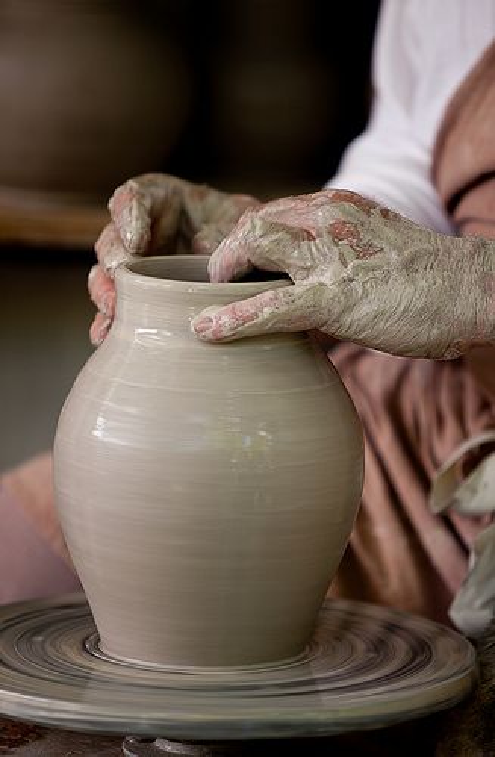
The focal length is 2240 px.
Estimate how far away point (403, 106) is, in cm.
184.9
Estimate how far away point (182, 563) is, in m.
1.300
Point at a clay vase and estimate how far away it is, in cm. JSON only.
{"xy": [203, 477], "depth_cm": 128.9}
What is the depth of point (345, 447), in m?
1.335
